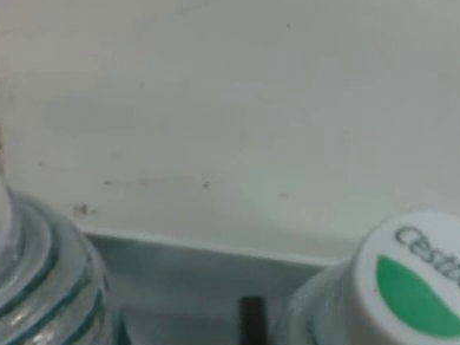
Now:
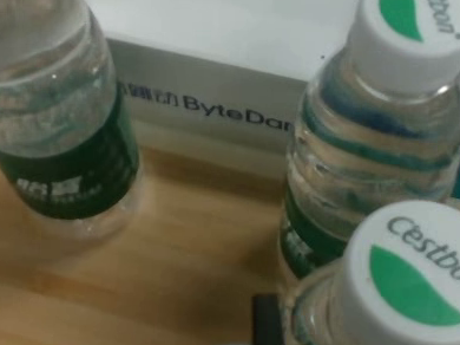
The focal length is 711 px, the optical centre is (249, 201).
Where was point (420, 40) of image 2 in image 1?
out of view
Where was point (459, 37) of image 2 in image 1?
out of view
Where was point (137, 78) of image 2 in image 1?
out of view
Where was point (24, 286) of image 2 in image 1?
out of view
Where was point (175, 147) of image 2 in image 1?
out of view
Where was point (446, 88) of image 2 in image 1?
out of view
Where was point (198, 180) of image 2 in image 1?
out of view
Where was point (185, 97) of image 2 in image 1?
out of view
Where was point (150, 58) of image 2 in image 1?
out of view
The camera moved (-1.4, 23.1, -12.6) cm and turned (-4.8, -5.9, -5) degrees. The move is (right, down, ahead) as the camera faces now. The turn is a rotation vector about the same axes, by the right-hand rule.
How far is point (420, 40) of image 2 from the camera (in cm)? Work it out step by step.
Match in image 1: out of view, so can't triangulate
Estimated depth ≈ 17.8 cm
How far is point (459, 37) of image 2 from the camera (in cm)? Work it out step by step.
Match in image 1: out of view, so can't triangulate
Estimated depth ≈ 17.9 cm
